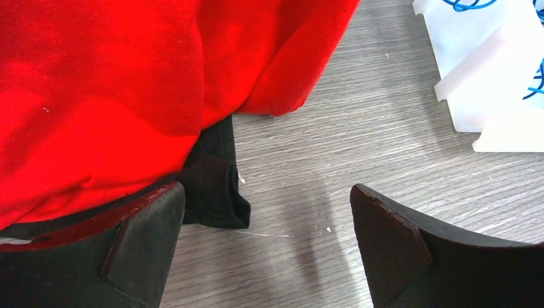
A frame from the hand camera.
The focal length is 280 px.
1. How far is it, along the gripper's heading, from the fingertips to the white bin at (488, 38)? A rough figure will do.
about 8 centimeters
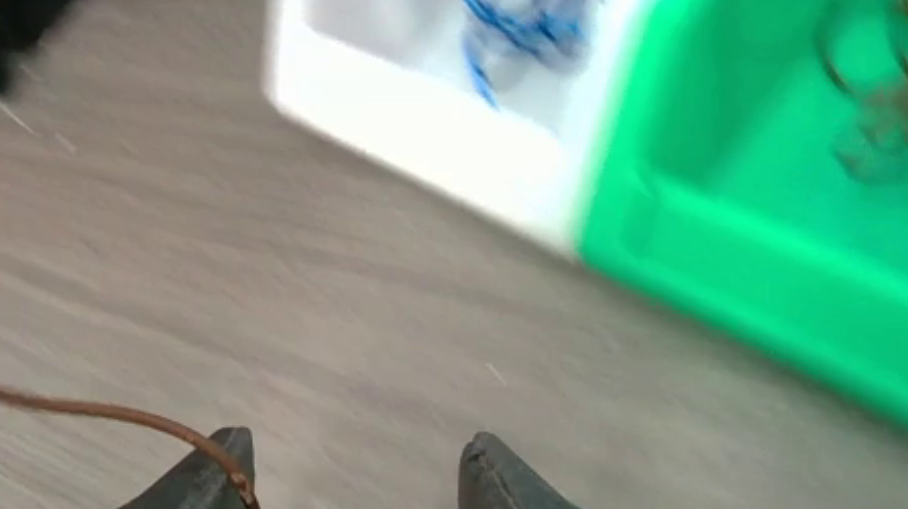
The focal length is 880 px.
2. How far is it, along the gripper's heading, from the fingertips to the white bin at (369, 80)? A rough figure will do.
about 15 centimeters
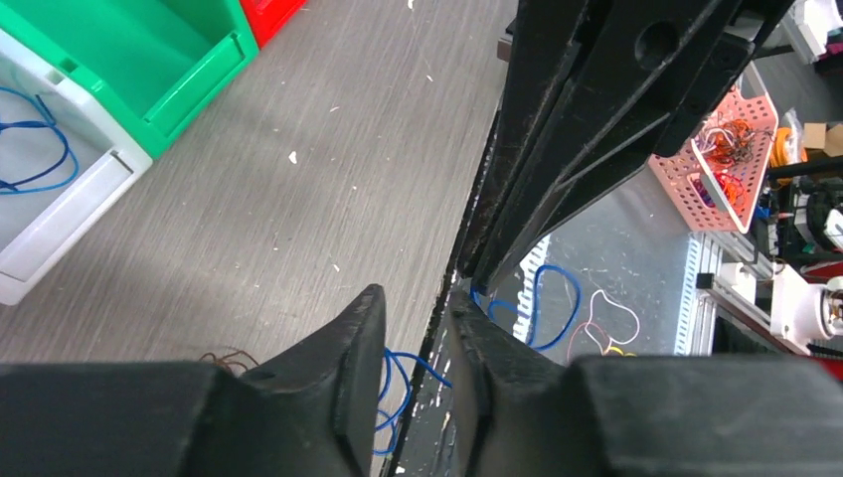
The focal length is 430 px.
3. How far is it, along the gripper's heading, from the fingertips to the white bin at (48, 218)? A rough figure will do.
about 9 centimeters
